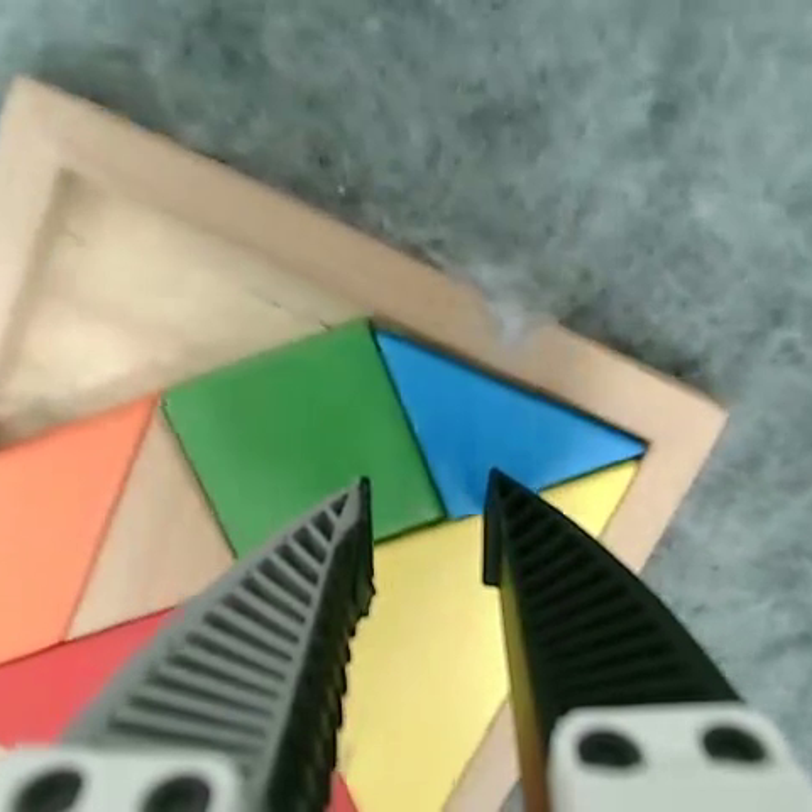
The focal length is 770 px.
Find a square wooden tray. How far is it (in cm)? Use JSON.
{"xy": [560, 359], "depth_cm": 12.4}
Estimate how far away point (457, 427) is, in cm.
12.6
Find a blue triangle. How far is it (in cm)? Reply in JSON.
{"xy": [489, 432], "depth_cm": 12.6}
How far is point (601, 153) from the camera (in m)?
0.12
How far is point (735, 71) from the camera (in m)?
0.12
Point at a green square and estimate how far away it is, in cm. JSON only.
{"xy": [295, 432], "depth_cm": 12.4}
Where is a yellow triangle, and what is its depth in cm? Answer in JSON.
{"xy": [423, 650], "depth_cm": 13.5}
